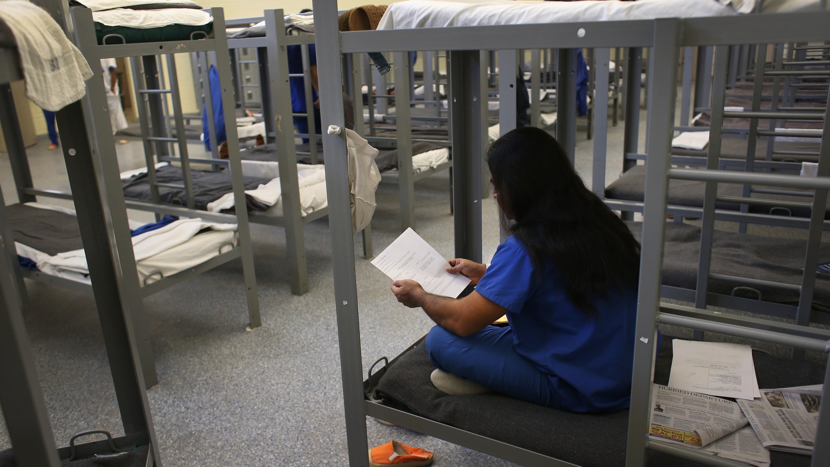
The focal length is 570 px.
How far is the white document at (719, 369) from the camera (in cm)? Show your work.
Opposite edges: (671, 365), (755, 374)
True size ≈ 26.5 cm
Size in pixels = sqrt((755 - 671)^2 + (374 - 365)^2) = 84 px
Depth = focal length * true size / size in pixels = 570 * 26.5 / 84 = 179.8 cm
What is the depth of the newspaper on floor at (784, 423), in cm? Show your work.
Opposite edges: (736, 400), (821, 400)
True size ≈ 22.6 cm
Size in pixels = 821 - 736 = 85 px
Depth = focal length * true size / size in pixels = 570 * 22.6 / 85 = 151.6 cm
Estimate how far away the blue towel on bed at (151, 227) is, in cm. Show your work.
Opposite edges: (131, 236), (176, 216)
True size ≈ 25.5 cm
Size in pixels = sqrt((176 - 131)^2 + (236 - 216)^2) = 49 px
Depth = focal length * true size / size in pixels = 570 * 25.5 / 49 = 296.6 cm
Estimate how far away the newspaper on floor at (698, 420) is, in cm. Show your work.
Opposite edges: (652, 402), (748, 422)
True size ≈ 26.3 cm
Size in pixels = sqrt((748 - 652)^2 + (422 - 402)^2) = 98 px
Depth = focal length * true size / size in pixels = 570 * 26.3 / 98 = 153.0 cm
